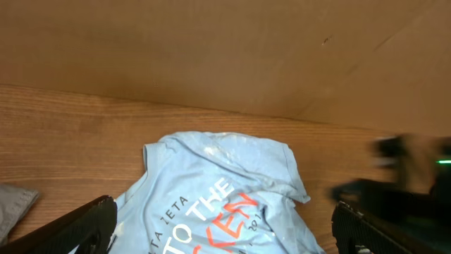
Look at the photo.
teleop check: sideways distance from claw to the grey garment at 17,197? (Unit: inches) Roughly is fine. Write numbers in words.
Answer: Left ten inches
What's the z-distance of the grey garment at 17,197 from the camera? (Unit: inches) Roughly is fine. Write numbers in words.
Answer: Eleven inches
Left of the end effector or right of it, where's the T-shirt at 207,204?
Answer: Left
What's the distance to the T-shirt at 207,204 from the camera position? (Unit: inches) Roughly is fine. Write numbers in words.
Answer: Sixteen inches
